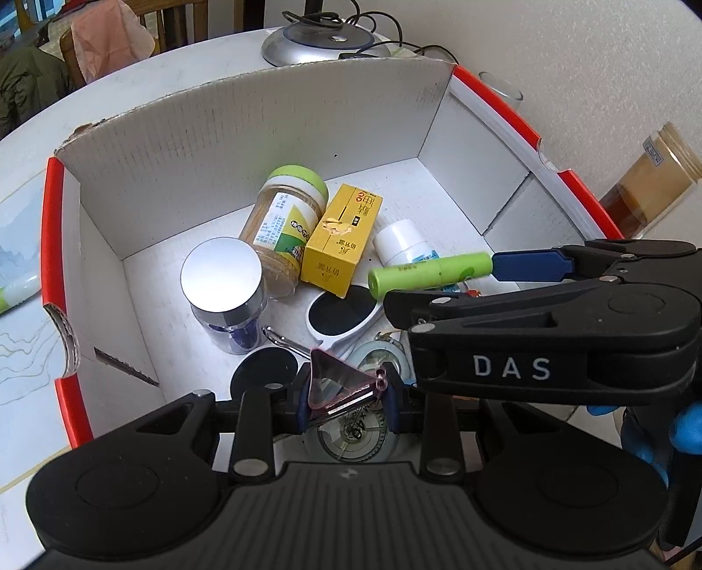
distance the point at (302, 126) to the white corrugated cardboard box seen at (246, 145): 40 millimetres
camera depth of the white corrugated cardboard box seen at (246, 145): 187 millimetres
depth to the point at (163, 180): 170 millimetres
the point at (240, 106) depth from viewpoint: 160 millimetres
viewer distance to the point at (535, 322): 79 millimetres
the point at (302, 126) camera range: 198 millimetres
